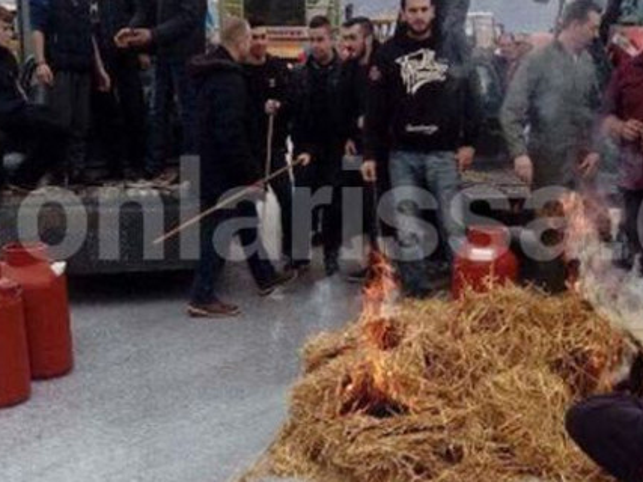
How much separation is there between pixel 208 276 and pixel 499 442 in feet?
10.6

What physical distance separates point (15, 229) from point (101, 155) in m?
1.31

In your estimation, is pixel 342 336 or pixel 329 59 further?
pixel 329 59

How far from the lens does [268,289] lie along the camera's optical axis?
21.6ft

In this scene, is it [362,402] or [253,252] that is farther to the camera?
[253,252]

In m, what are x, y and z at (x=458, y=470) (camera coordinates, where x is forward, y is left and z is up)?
(2.99, -0.42, -0.71)

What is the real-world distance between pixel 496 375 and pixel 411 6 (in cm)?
276

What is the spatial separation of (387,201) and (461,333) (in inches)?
91.8

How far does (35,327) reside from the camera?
16.1 ft

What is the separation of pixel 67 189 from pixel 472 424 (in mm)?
4336

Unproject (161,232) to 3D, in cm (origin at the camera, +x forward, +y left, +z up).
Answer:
(638, 103, 5)

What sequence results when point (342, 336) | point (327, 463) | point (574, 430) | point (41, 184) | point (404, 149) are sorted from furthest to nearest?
point (41, 184) > point (404, 149) > point (342, 336) > point (327, 463) > point (574, 430)

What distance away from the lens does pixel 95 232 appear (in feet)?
20.7

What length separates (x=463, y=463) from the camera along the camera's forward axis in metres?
3.02

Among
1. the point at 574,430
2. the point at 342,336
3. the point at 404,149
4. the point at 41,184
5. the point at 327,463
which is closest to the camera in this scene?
the point at 574,430

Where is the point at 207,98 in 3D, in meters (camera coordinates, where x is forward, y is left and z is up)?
(5.87, 0.68, 0.85)

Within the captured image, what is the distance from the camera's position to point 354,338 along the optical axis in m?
3.87

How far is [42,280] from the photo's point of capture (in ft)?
16.0

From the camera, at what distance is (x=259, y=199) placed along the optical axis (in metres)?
6.49

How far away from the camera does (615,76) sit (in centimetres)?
520

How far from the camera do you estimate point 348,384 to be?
3.40 metres

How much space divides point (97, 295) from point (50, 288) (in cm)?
192
